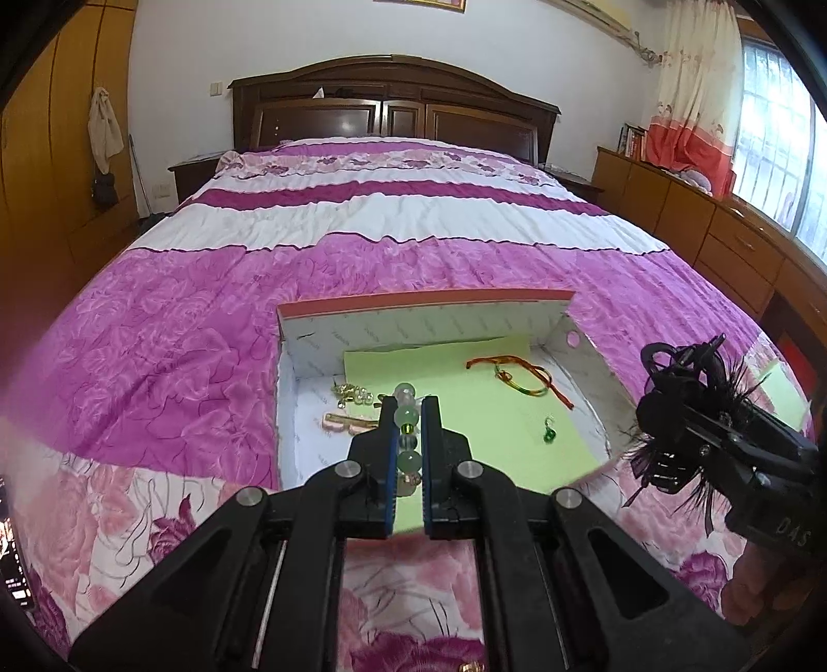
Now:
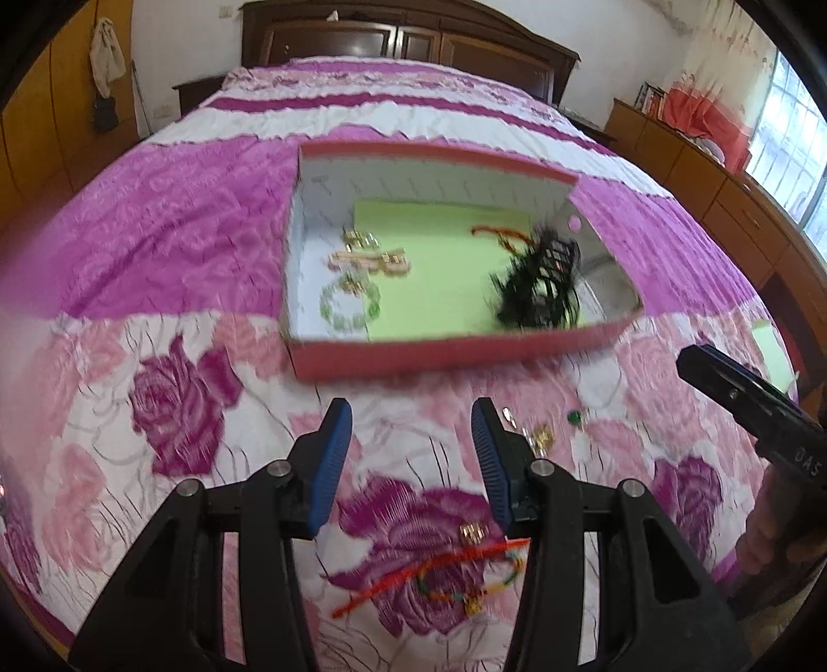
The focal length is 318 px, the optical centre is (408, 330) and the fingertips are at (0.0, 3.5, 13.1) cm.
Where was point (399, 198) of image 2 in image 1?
[388, 343]
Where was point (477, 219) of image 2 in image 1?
[471, 352]
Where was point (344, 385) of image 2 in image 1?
[348, 559]
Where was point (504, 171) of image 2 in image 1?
[494, 302]
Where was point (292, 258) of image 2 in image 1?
[284, 419]
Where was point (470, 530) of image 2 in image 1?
[469, 667]
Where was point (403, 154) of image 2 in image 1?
[387, 304]
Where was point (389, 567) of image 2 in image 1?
out of view
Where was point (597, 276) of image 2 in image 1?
[598, 395]
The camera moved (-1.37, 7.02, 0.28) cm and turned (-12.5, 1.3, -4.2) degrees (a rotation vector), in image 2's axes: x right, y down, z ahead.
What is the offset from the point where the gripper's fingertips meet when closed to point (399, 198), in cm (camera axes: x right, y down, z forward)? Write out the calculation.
Same point in image 1: (388, 343)
Lens distortion: too large to triangulate
Estimated depth ≈ 27.2 cm
Right of the camera ≈ -0.8 cm
Down from the camera ≈ -11.9 cm
From the fingertips = (right, down, depth) - fingertips = (-0.8, -11.9, 27.2) - (0.0, 3.5, 13.1) = (-0.8, -15.4, 14.1) cm
Would closing now pinch that exact spot? no
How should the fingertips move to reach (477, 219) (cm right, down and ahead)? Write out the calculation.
Same point in image 1: (471, 352)
Lens distortion: too large to triangulate
Estimated depth ≈ 30.1 cm
Right of the camera ≈ 6.9 cm
Down from the camera ≈ -11.1 cm
From the fingertips = (right, down, depth) - fingertips = (6.9, -11.1, 30.1) - (0.0, 3.5, 13.1) = (6.9, -14.6, 17.0) cm
Would closing now pinch that exact spot? no
